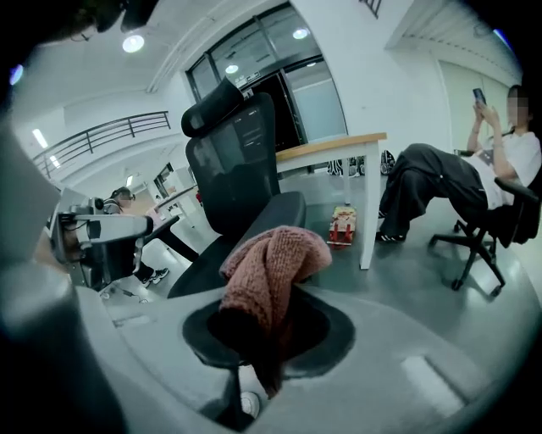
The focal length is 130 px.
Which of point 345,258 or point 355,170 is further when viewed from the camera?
point 355,170

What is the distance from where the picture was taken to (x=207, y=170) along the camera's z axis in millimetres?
551

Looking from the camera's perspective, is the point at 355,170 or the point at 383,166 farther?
the point at 355,170

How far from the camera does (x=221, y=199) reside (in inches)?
22.48

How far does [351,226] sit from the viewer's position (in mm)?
864

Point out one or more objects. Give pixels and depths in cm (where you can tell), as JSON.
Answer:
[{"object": "white table", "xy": [339, 149], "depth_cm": 37.8}, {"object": "reddish-pink knitted cloth", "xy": [272, 272]}, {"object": "red box", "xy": [344, 225], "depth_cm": 90.0}, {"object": "seated person", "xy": [474, 178]}, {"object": "chair", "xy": [237, 161], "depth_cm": 47.9}]

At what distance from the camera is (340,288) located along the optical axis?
64.1cm

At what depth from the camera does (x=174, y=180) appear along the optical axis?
3835 mm

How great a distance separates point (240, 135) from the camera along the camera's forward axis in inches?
17.12

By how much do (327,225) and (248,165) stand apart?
38.47 inches

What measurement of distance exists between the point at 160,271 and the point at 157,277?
9.7cm

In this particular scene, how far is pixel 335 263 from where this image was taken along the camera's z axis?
801 mm

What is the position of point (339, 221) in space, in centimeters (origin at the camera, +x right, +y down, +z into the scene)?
(52.6, 1.1, 94.6)

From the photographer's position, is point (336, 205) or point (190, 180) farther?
point (190, 180)

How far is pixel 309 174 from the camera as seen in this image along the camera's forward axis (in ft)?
9.58

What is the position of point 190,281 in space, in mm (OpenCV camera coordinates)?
(-333, 252, 446)

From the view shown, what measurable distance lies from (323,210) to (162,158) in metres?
5.94

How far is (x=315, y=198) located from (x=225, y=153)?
1479mm
